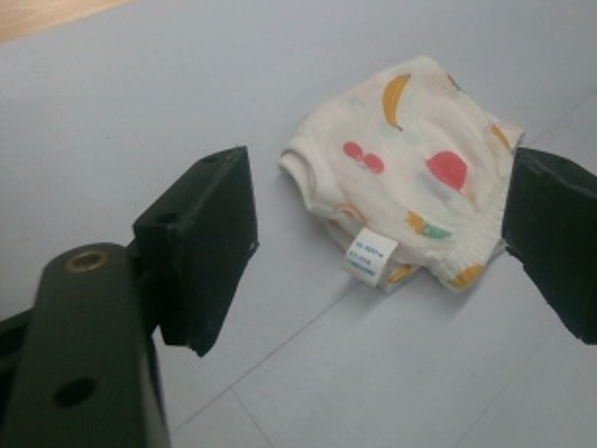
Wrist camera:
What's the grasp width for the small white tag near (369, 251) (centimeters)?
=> 2 centimeters
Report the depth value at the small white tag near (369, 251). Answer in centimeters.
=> 22 centimeters
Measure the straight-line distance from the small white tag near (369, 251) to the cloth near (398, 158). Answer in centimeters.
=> 9 centimeters
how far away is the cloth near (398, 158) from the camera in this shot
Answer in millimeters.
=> 279 millimeters
